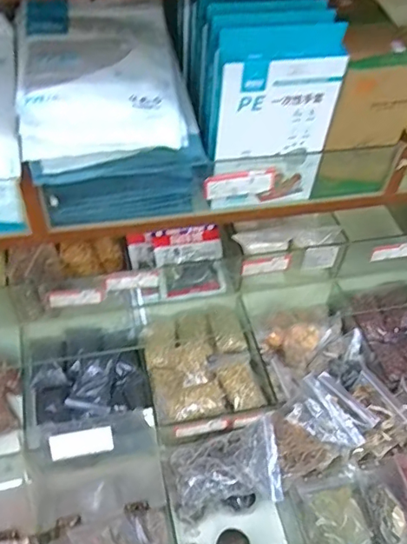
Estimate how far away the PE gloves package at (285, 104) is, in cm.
61.2
